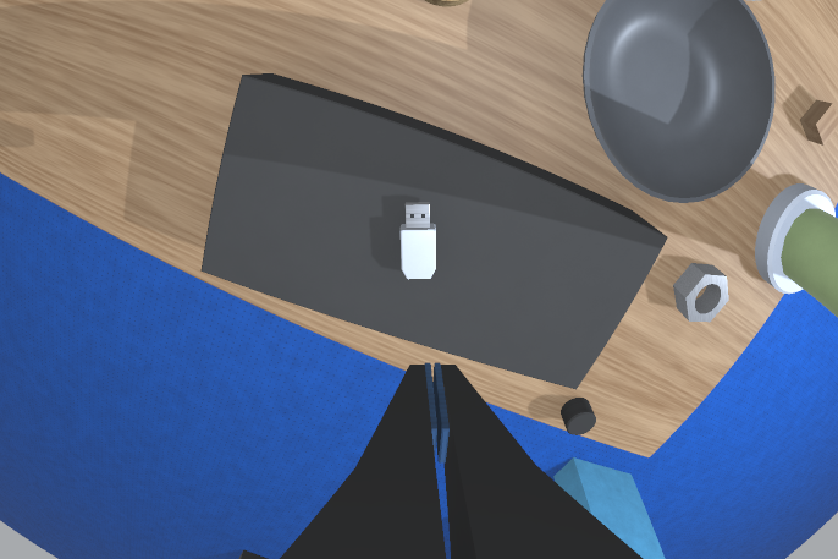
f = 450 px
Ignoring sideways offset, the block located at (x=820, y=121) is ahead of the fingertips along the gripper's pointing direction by 14 centimetres.
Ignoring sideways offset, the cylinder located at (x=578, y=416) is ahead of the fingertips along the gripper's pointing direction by 15 centimetres.
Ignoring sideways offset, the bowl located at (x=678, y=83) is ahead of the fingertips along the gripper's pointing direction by 15 centimetres.
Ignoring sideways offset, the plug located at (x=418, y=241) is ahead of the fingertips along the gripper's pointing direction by 11 centimetres.
